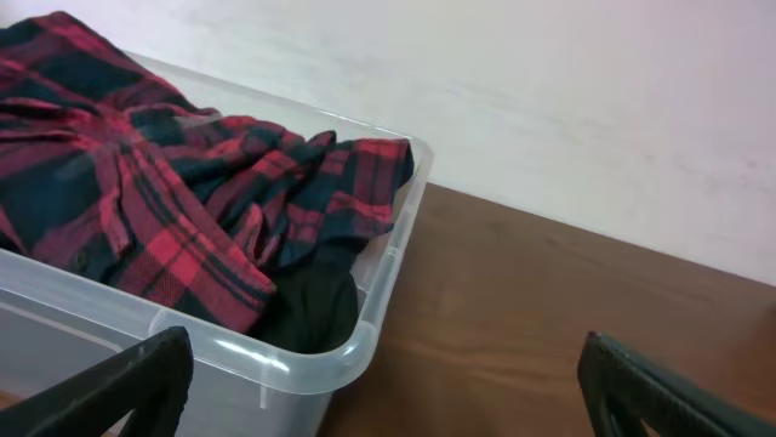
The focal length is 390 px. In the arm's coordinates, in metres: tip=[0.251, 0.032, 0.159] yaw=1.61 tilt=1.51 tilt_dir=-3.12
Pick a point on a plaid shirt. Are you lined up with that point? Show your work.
Plaid shirt: at (167, 199)
Going straight down, the gripper lands: below the image
Offset right in the image ~ -0.108 m
Offset up in the image ~ 0.117 m
Image right, in the arm's axes = (cos(yaw), sin(yaw)) = (cos(1.61), sin(1.61)) = (-0.039, 0.999)
Image up, in the arm's axes = (-sin(yaw), cos(yaw)) = (-0.999, -0.039)
Move = offset right * image right + offset up * image up = -0.108 * (-0.039, 0.999) + 0.117 * (-0.999, -0.039) = (-0.113, -0.112) m
Goal = tip + move = (0.251, 0.032) + (-0.113, -0.112) = (0.138, -0.080) m
Length of the move = sqrt((-0.113)**2 + (-0.112)**2) = 0.159 m
Lined up (within 0.02 m)? 0.159 >= 0.02, so no
